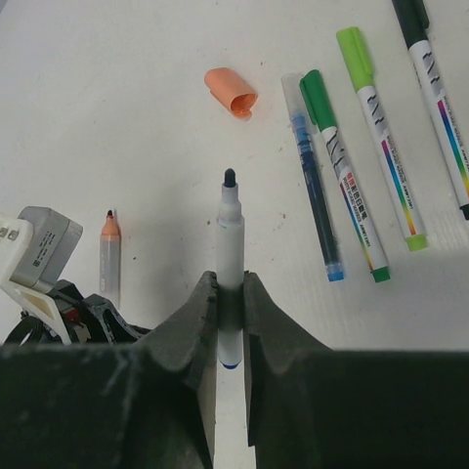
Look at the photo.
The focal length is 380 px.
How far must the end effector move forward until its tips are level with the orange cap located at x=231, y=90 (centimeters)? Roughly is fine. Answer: 17 centimeters.
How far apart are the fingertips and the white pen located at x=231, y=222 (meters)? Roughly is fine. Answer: 0.04 meters.
